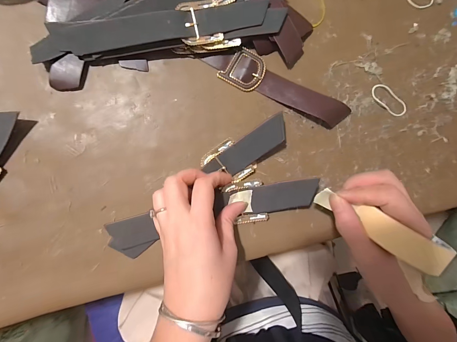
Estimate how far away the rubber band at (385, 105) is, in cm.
31.6
